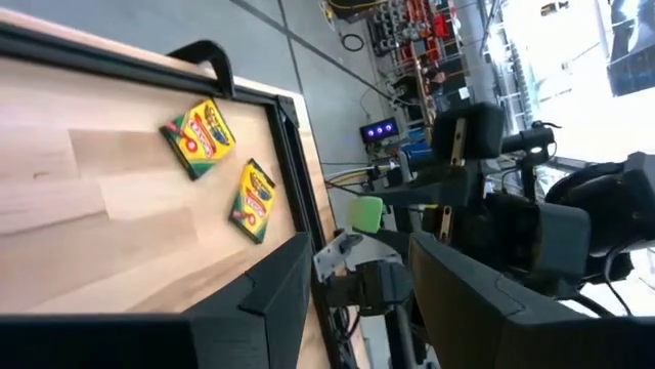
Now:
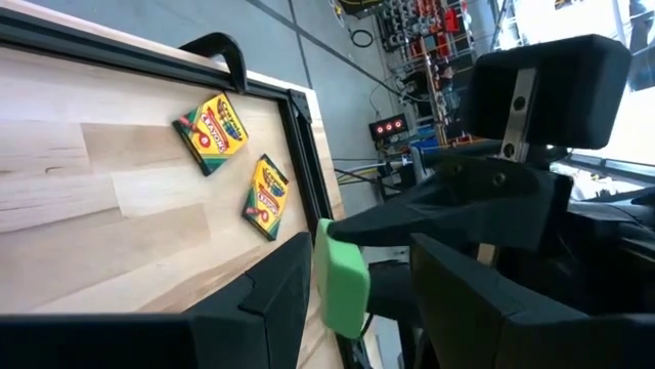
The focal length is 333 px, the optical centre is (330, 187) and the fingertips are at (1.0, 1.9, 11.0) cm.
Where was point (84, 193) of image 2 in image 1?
[71, 197]
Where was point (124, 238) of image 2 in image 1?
[111, 241]
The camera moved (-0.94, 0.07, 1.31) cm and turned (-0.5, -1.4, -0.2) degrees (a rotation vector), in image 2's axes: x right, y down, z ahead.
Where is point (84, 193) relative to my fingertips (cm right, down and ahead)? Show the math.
Same point in image 1: (71, 197)
Lens distortion: small
With the camera's turn undone = (71, 197) rotated by (0.5, 1.4, 0.2) degrees = (84, 193)
Disparity in x = 84 - 84 = 0 px, too small to triangulate
Depth: about 26.4 cm
Right of the camera: about -19.8 cm
Down from the camera: about 0.5 cm
Offset = (right, down, depth) - fingertips = (-19.8, 0.5, 26.4) - (1.0, 1.9, 11.0) = (-20.8, -1.4, 15.4) cm
Is that point where the fingertips would close? no
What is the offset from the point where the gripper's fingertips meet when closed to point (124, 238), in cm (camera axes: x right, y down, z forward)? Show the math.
Same point in image 1: (111, 241)
Lens distortion: small
With the camera's turn undone = (111, 241) rotated by (0.5, 1.4, 0.2) degrees = (123, 236)
Disparity in y = 236 - 238 = -2 px, too small to triangulate
Depth: about 28.6 cm
Right of the camera: about -17.9 cm
Down from the camera: about 4.4 cm
Offset = (right, down, depth) - fingertips = (-17.9, 4.4, 28.6) - (1.0, 1.9, 11.0) = (-18.9, 2.5, 17.6) cm
Is that point where the fingertips would close? no
